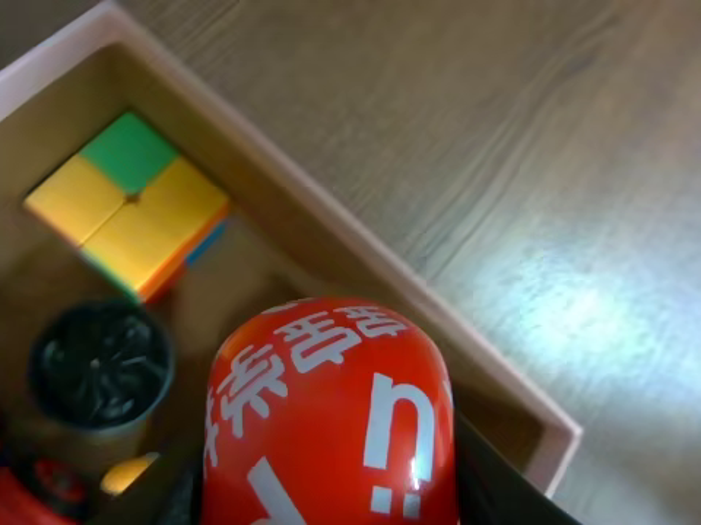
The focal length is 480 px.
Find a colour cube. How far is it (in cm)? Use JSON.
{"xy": [130, 201], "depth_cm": 17.0}
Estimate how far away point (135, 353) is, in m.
0.18
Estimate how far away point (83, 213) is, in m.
0.17
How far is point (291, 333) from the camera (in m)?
0.08
